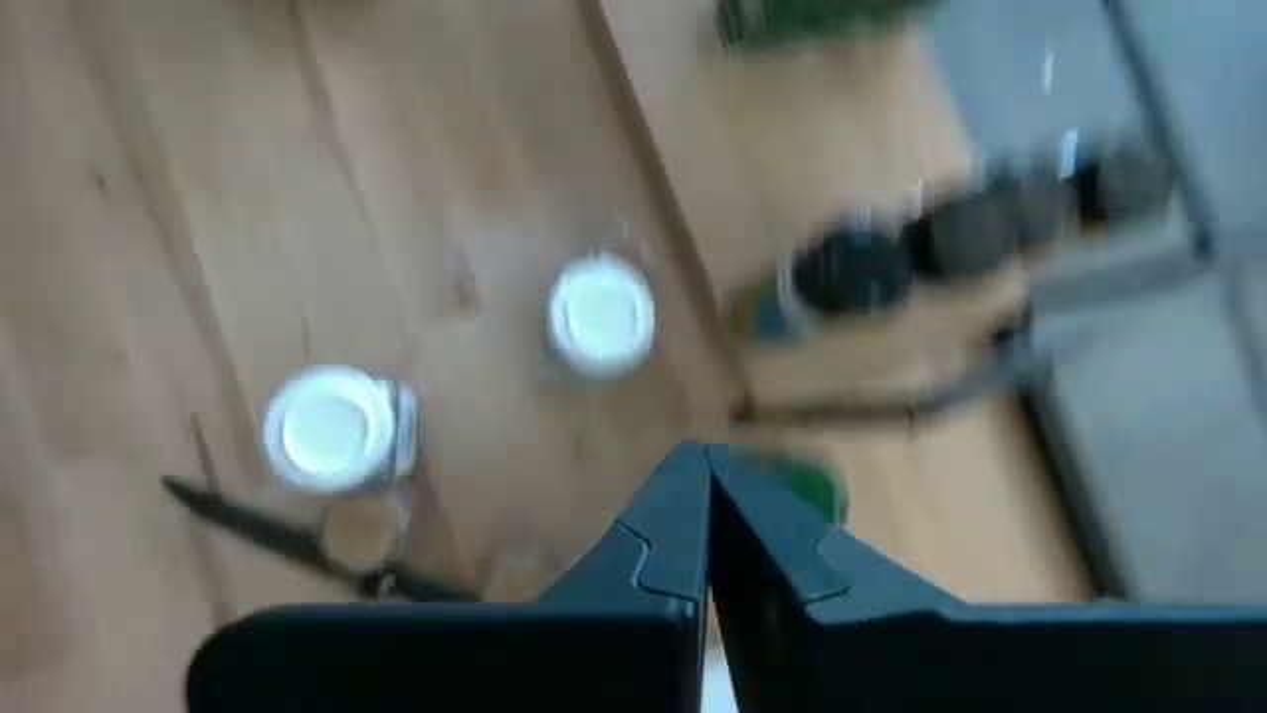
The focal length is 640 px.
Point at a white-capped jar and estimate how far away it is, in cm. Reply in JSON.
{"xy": [341, 418], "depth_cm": 23.7}
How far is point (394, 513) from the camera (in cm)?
29.0
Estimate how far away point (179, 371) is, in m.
0.319
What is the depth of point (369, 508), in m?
0.285
